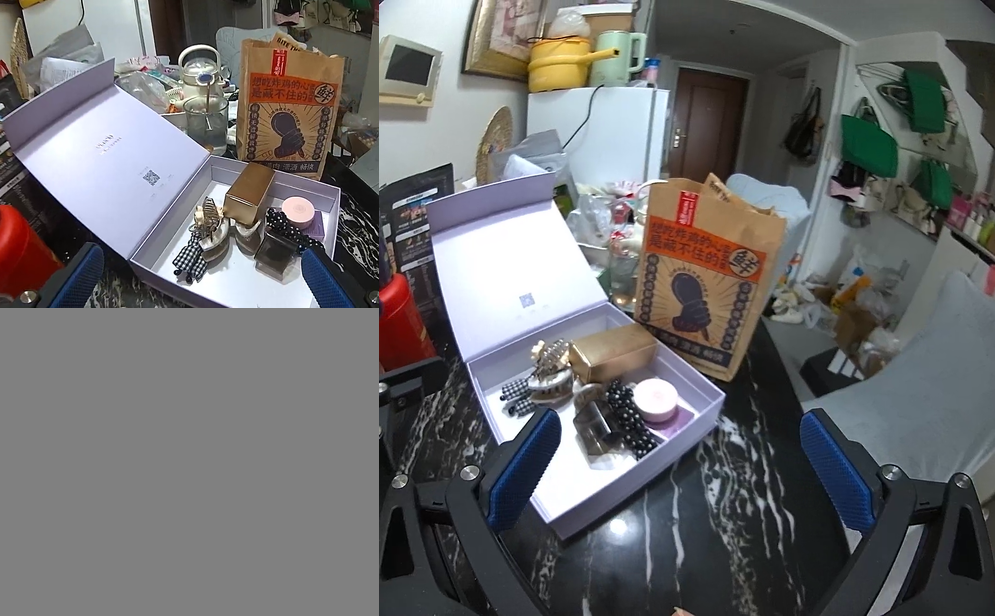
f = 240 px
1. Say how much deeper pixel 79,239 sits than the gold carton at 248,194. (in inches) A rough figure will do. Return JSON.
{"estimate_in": 2}
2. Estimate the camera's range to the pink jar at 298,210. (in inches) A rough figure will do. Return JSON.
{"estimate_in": 12}
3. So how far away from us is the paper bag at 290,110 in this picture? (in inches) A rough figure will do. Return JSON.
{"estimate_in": 13}
